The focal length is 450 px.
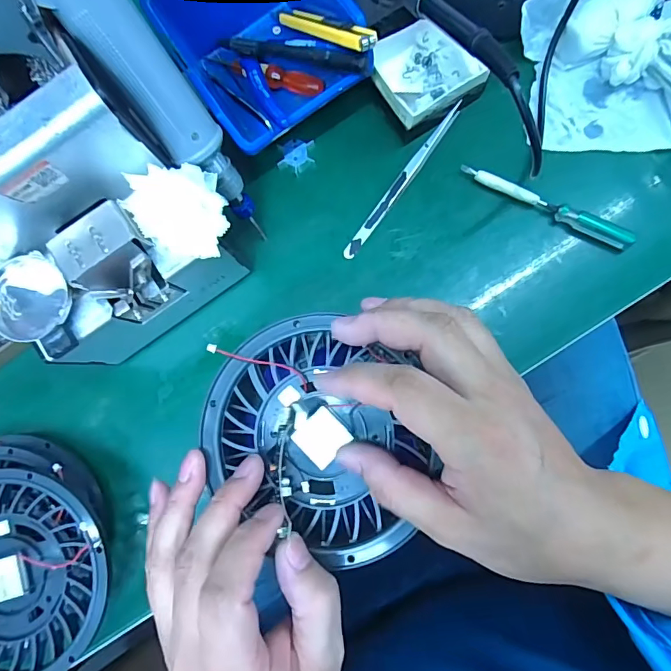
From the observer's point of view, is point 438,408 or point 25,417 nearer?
point 438,408

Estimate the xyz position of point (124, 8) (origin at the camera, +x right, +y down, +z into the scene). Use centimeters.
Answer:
(-10.1, -15.7, 21.7)

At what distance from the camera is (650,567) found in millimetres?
202

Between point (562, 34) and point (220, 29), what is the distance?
249 millimetres

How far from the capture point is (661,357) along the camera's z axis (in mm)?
610

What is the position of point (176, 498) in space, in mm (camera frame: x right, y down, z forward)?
(-84, 86, 239)

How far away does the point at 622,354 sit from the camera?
43.5cm

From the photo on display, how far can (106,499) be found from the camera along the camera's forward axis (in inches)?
12.92

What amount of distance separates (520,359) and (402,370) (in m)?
0.151

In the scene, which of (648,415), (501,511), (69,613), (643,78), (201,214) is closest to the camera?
(501,511)

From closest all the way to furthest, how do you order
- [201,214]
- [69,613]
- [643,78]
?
[201,214]
[69,613]
[643,78]

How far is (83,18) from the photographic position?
0.211 metres

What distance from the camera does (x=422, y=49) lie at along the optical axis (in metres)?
0.323

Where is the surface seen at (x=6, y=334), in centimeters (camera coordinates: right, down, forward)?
(-18.6, -0.1, 25.7)

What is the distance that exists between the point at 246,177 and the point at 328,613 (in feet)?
0.970

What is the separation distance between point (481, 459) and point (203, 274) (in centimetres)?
20.6

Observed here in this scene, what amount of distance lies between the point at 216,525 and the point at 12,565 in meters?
0.171

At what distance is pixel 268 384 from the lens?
265 mm

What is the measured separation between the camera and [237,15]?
34.6 centimetres

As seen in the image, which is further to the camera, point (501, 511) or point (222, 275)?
point (222, 275)

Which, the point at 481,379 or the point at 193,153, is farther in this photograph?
the point at 193,153

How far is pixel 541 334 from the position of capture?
1.040ft

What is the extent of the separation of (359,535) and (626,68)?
1.155 ft
